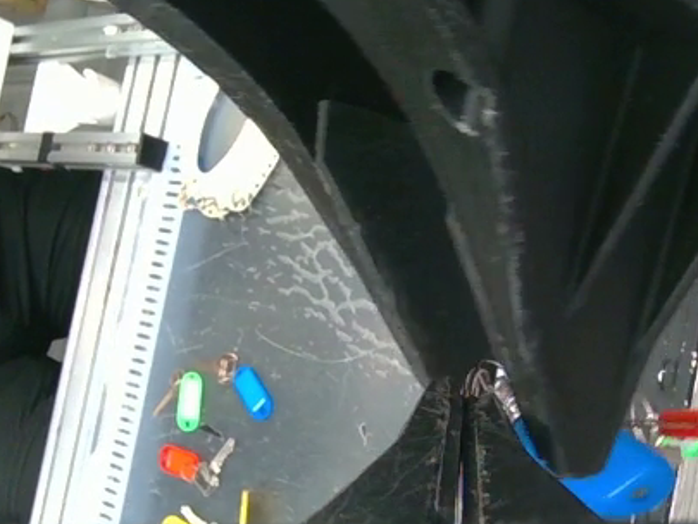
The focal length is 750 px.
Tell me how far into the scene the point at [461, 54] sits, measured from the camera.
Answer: I'd estimate 9 centimeters.
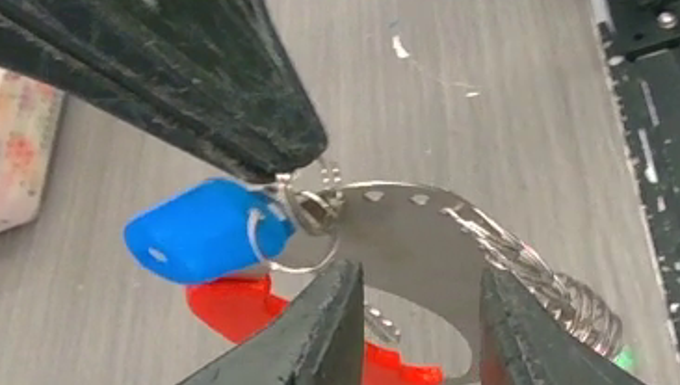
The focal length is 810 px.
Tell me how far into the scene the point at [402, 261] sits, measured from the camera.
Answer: I'd estimate 17 centimeters.
